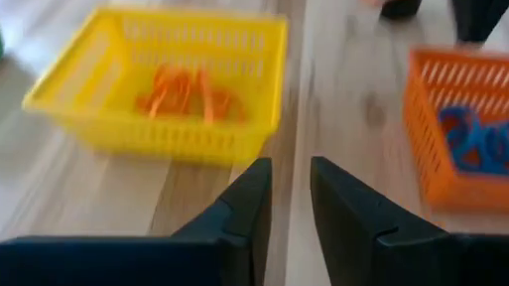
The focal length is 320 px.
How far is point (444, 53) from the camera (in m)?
0.233
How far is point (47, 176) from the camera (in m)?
0.220
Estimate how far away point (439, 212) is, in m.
0.213
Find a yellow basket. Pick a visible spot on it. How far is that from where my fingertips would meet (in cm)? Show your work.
Where the fingertips would meet: pixel (295, 173), depth ≈ 11.0 cm
Yellow basket: pixel (131, 40), depth ≈ 27.0 cm
Forward = object depth - fingertip depth = 27.0 - 11.0 = 16.0 cm
Right of the fingertips ≈ -12.3 cm
Down from the fingertips ≈ -8.3 cm
Distance = √(forward² + right² + down²) = √(16.0² + (-12.3)² + (-8.3)²) = 21.8 cm
